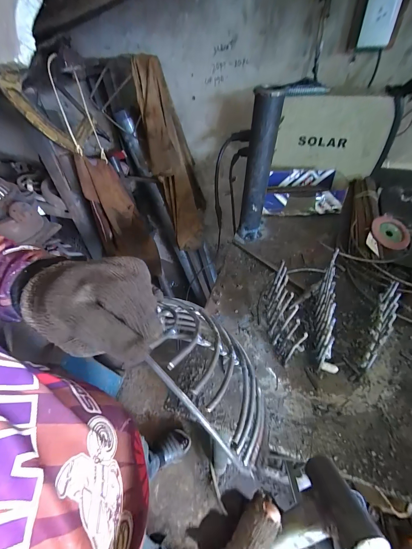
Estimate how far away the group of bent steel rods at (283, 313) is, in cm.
40.4
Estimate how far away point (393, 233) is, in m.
0.546
